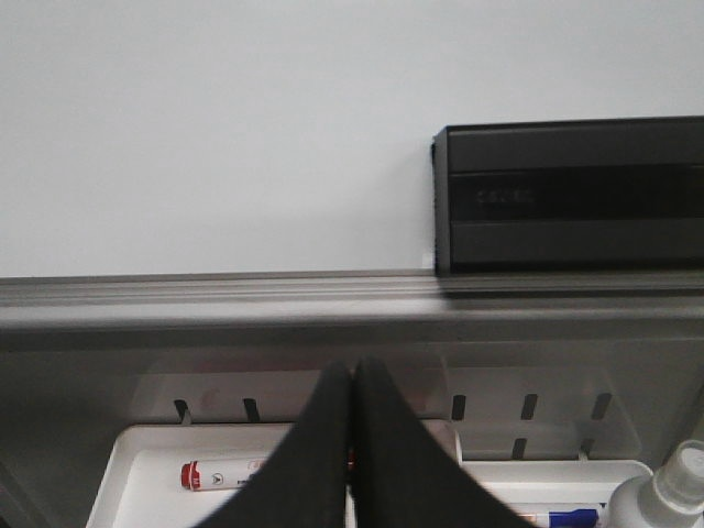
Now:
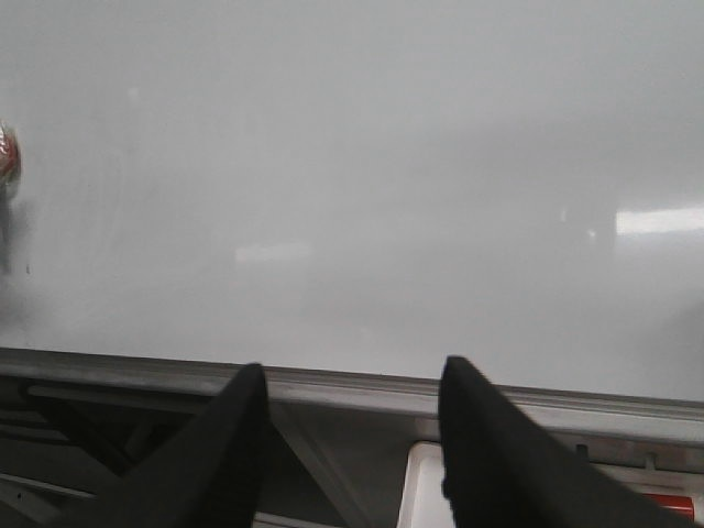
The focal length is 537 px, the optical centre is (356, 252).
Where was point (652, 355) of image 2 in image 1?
[363, 224]
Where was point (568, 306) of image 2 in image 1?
[274, 171]
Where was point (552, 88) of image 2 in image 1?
out of view
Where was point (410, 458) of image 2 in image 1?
[117, 446]
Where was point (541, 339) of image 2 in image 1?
[245, 214]
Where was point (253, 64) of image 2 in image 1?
out of view
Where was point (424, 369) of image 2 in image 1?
[98, 268]
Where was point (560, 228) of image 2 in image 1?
[266, 75]
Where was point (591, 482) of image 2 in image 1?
on the gripper
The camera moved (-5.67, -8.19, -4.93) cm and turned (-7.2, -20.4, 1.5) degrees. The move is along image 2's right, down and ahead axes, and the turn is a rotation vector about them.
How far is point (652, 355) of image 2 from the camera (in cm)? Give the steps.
Same point in image 1: (363, 224)
Lens distortion: small
With the camera's turn undone = (363, 224) rotated by (7.2, 20.4, -1.5) degrees = (564, 147)
Disparity in y = 147 − 355 = -208 px
Pixels from centre = 147 − 252 = -105 px
Depth = (focal length × move down − pixels from centre × move ahead) / disparity = (537 × (-8.19) − (-105) × (-4.93)) / (-208) = (-4398.03 − 517.65) / (-208) = -4915.68 / (-208) = 23.6 cm
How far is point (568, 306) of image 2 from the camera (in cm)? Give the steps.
Same point in image 1: (274, 171)
Lens distortion: small
With the camera's turn undone = (274, 171) rotated by (7.2, 20.4, -1.5) degrees = (465, 98)
Disparity in y = 98 − 306 = -208 px
Pixels from centre = 98 − 252 = -154 px
Depth = (focal length × move down − pixels from centre × move ahead) / disparity = (537 × (-8.19) − (-154) × (-4.93)) / (-208) = (-4398.03 − 759.22) / (-208) = -5157.25 / (-208) = 24.8 cm
